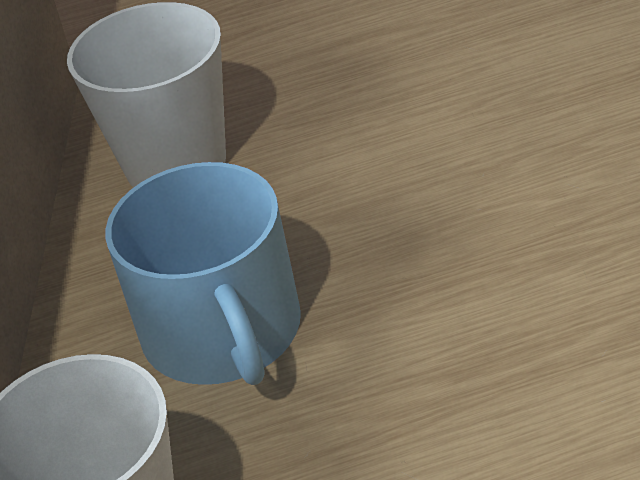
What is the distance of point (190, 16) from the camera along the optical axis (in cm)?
81.9

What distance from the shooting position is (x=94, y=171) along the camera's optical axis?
0.86 meters

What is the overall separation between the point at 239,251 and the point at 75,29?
0.31 metres

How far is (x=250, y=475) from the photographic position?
2.161 feet

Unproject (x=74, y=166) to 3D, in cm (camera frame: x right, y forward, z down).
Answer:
(-15.7, 86.5, -4.7)

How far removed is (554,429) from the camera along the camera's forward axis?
25.71 inches

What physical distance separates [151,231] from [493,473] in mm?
228

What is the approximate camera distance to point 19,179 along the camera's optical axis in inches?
30.46

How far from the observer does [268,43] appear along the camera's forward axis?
3.077 ft

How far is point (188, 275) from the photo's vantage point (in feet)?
2.15

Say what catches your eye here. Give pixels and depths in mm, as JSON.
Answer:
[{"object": "cup", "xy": [162, 109], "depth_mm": 772}]

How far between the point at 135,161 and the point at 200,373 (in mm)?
164

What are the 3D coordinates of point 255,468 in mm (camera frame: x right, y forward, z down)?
(-32, 662, 112)

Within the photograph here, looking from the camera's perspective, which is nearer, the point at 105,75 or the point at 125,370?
the point at 125,370

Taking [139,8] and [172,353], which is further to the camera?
[139,8]

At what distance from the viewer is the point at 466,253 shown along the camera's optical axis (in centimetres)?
75.3

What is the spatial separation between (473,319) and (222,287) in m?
0.14

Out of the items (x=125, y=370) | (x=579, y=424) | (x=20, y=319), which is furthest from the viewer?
(x=20, y=319)
